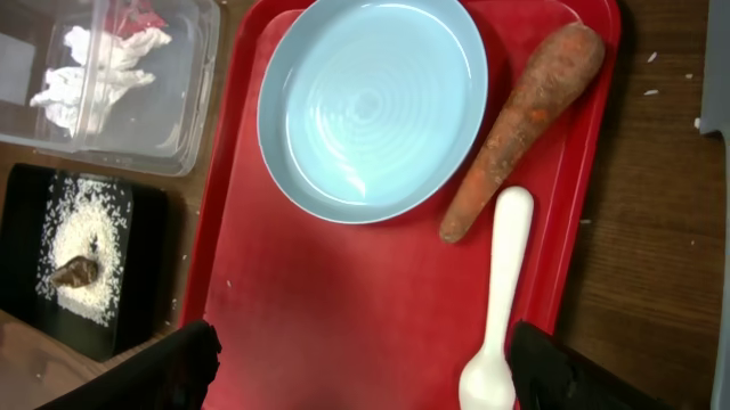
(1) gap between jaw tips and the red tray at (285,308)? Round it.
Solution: 23 cm
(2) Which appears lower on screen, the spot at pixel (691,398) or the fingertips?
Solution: the spot at pixel (691,398)
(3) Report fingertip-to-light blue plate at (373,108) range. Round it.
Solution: 22 cm
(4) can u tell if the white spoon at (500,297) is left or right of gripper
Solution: right
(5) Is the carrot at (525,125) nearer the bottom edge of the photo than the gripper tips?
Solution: no
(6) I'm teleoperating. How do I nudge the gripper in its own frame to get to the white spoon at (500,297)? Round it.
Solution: right 9 cm, then down 8 cm, then forward 11 cm
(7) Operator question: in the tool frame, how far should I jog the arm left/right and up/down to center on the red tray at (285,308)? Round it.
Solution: left 7 cm, then down 14 cm
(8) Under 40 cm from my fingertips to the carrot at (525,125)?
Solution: yes
